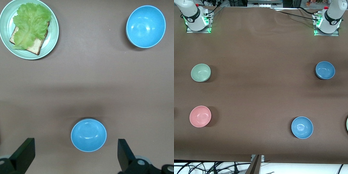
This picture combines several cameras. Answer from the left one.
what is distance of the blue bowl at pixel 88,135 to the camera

Estimated at 568 mm.

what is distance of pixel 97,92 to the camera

Estimated at 552 mm.

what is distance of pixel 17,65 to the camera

Estimated at 517 mm.

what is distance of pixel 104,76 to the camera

Estimated at 542 mm.

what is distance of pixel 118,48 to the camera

Estimated at 527 mm.

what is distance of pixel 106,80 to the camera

Estimated at 546 mm.

